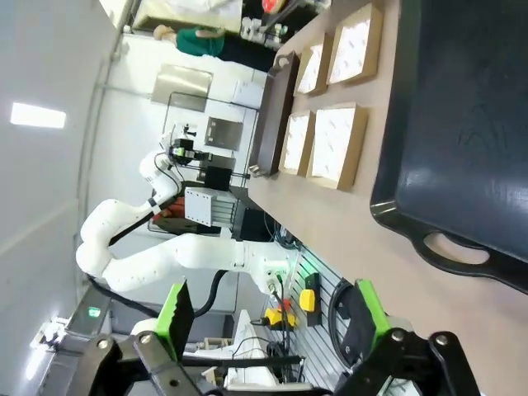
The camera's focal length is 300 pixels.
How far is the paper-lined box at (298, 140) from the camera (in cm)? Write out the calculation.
Real span ≈ 14.6 cm
Endpoints: (292, 173), (304, 111)
Span in the image = sqrt((304 - 292)^2 + (173 - 111)^2) = 63 px
Depth = focal length * real span / span in the image = 300 * 14.6 / 63 = 69.5 cm
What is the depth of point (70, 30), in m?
2.188
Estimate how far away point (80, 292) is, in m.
3.766
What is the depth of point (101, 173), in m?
3.809
